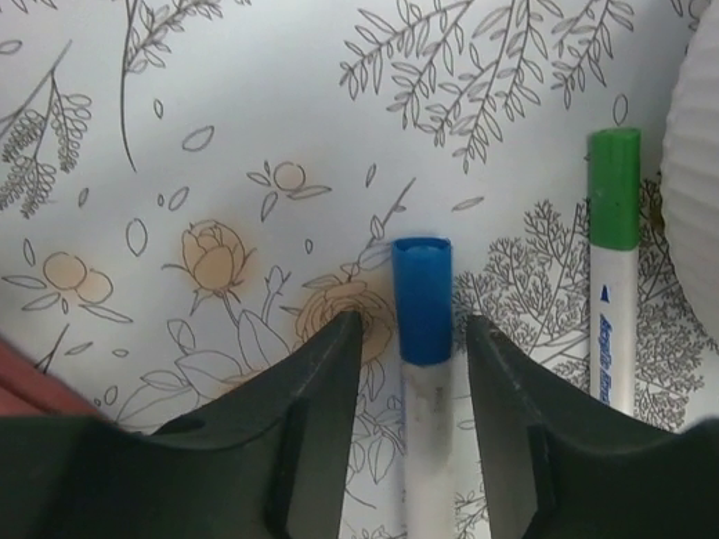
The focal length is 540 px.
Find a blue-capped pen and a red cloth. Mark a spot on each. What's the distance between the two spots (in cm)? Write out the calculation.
Blue-capped pen: at (423, 303), depth: about 14.1 cm
Red cloth: at (14, 386), depth: about 13.7 cm
Gap across the image: about 10.7 cm
Depth gap = 14.1 - 13.7 = 0.4 cm
Straight-line distance = sqrt(gap across the image^2 + depth gap^2) = sqrt(10.7^2 + 0.4^2) = 10.7 cm
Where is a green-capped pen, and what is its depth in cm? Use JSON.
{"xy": [614, 268], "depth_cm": 14.3}
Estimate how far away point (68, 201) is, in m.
0.134
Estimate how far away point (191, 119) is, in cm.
13.0
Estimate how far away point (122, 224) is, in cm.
13.7
